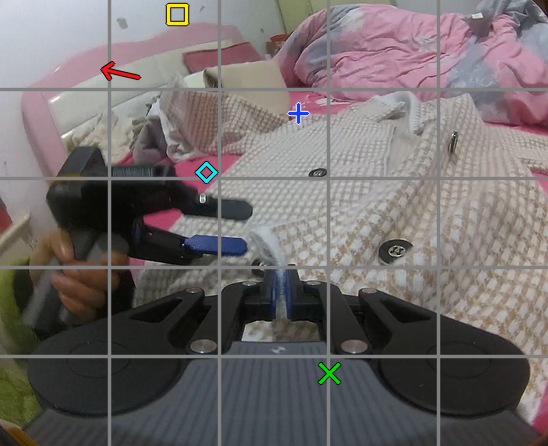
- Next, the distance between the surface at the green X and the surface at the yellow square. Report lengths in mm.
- 1884 mm
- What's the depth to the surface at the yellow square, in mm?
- Around 1181 mm.
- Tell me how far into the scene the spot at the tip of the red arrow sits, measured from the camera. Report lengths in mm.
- Around 901 mm.
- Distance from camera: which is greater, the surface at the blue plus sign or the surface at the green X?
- The surface at the blue plus sign is further.
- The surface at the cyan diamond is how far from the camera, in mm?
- Somewhere near 503 mm.
